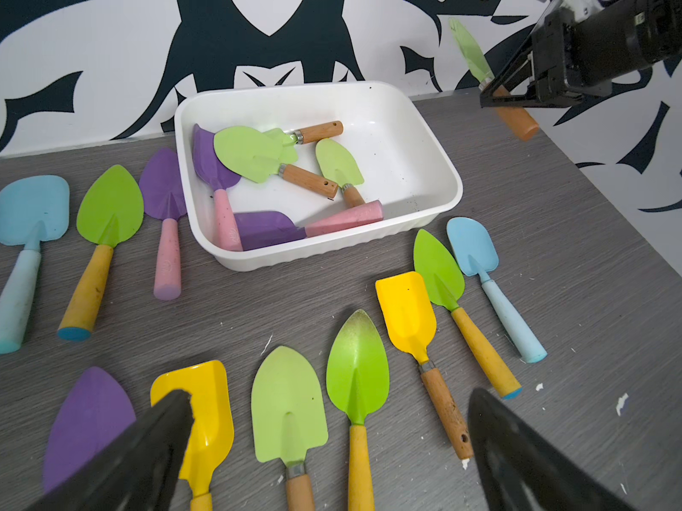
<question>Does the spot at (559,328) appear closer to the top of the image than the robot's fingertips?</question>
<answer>Yes.</answer>
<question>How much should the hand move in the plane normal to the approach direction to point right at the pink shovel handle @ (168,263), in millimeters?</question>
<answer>To center the pink shovel handle @ (168,263) on the tool axis, the gripper moves 172 millimeters to the left and 71 millimeters down.</answer>
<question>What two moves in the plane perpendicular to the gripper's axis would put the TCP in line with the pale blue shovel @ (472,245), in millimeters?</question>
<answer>The in-plane displacement from the gripper axis to the pale blue shovel @ (472,245) amounts to 225 millimeters to the right and 107 millimeters down.</answer>
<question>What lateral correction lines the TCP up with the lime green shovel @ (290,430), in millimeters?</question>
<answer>33 millimeters to the left to line up with the lime green shovel @ (290,430).</answer>
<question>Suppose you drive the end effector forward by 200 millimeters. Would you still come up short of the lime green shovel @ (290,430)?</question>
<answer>No.</answer>
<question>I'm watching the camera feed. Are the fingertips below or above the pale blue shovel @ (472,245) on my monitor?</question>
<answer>The fingertips appear below the pale blue shovel @ (472,245) in the image.</answer>
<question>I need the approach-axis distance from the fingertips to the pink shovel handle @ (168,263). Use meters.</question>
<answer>Something like 0.212 meters.</answer>
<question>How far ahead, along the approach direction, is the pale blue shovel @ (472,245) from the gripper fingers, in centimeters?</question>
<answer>About 32.2 centimeters, forward only.</answer>
